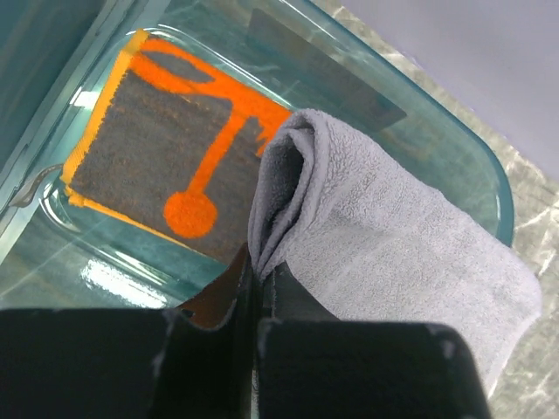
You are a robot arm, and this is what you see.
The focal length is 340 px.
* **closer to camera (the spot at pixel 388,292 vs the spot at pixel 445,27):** The spot at pixel 388,292.
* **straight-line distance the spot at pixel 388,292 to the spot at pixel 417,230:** 3.4 centimeters.
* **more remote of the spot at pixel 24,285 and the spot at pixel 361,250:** The spot at pixel 24,285.
